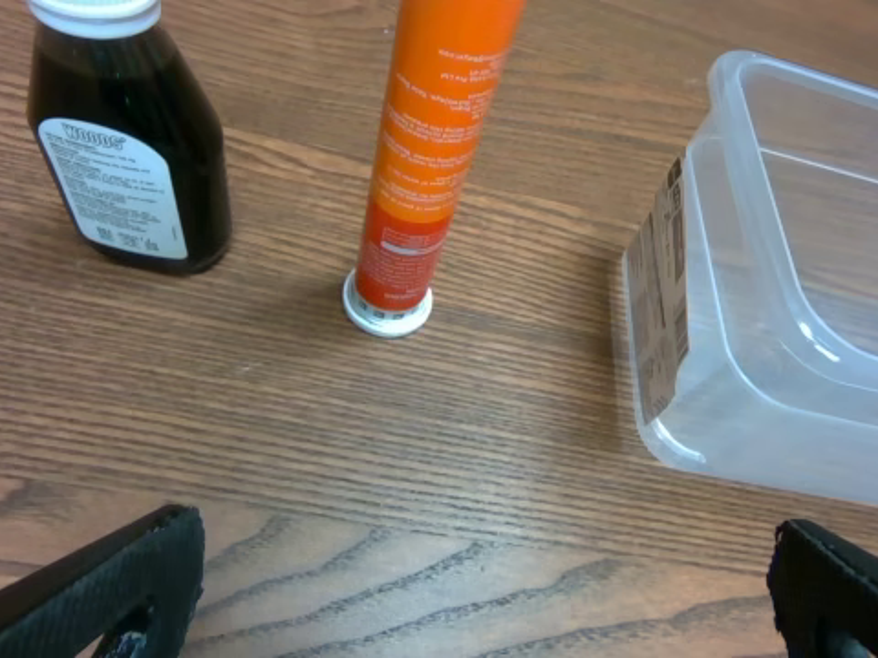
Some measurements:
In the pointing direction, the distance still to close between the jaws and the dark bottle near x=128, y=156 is 10.0 cm.
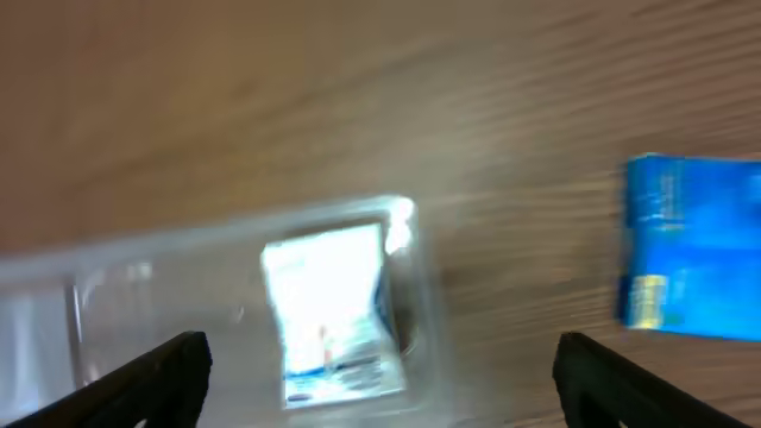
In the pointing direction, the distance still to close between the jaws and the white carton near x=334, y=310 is 13.0 cm.
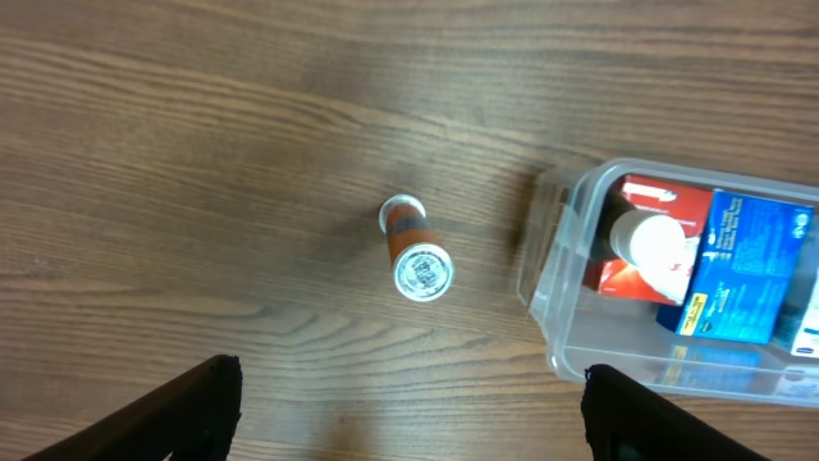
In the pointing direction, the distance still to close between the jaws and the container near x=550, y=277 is 15.3 cm.
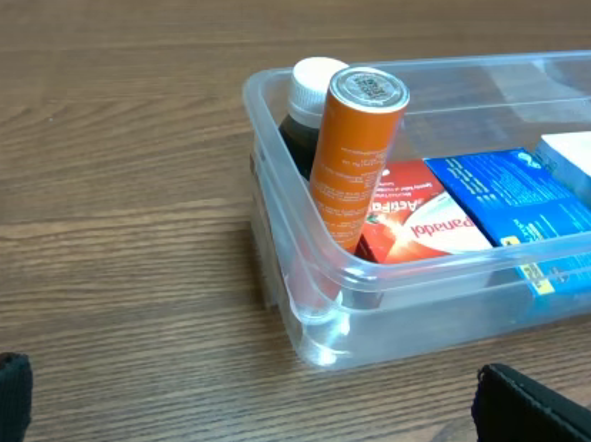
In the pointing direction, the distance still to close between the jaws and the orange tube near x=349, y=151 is 8.9 cm.
